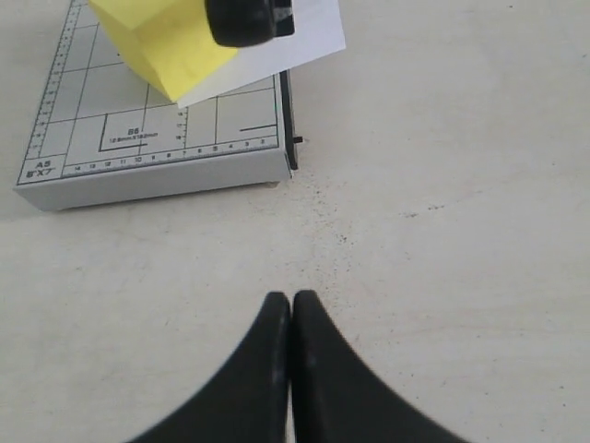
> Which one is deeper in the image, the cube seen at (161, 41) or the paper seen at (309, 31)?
The paper, I'd say.
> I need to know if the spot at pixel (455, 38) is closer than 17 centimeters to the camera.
No
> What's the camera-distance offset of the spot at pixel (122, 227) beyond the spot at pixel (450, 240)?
It's 4.3 centimeters deeper.
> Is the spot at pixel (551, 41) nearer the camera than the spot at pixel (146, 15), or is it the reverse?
Closer: the spot at pixel (146, 15)
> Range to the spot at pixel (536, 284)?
I'd say 24.9 centimeters.
